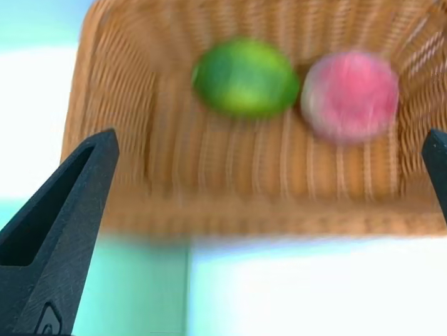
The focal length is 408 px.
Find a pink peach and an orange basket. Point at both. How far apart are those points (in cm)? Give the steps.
Pink peach: at (351, 95), depth ≈ 29.6 cm
Orange basket: at (131, 101), depth ≈ 35.4 cm
Difference in the image plane ≈ 17.5 cm
Depth difference = 35.4 − 29.6 = 5.8 cm
Straight-line distance = √(difference in the image plane² + depth difference²) = √(17.5² + 5.8²) = 18.4 cm
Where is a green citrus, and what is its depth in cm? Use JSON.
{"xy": [245, 77], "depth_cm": 31.1}
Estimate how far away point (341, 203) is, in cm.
32.9
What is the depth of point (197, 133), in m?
0.370
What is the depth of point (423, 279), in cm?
32.8
